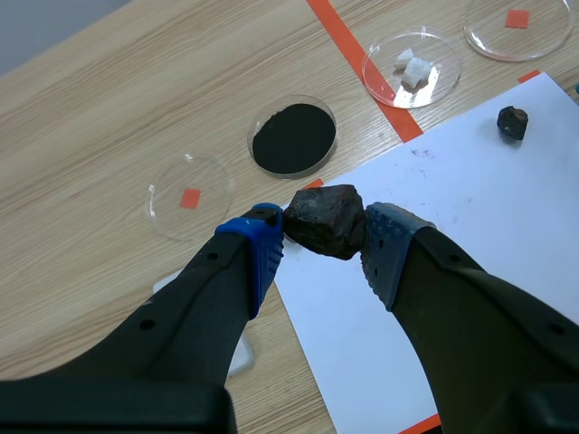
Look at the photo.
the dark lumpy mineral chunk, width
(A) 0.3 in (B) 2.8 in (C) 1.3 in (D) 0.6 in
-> (C) 1.3 in
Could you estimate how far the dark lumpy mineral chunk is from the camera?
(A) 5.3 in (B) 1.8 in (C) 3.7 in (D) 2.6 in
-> (A) 5.3 in
